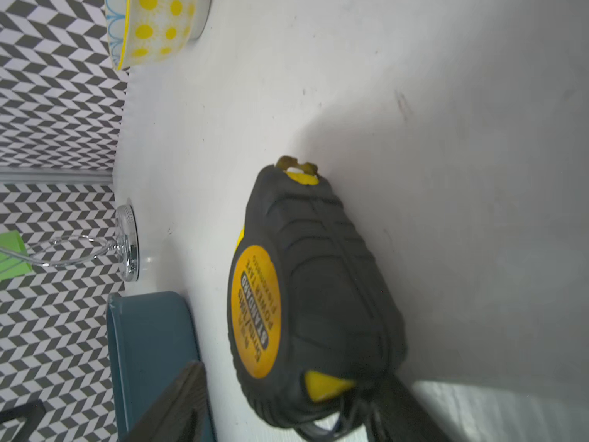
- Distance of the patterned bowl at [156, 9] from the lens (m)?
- 0.147 metres
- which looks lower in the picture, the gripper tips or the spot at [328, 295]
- the gripper tips
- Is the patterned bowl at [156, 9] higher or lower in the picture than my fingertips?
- higher
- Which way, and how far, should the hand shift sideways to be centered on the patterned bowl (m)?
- 0.063 metres left
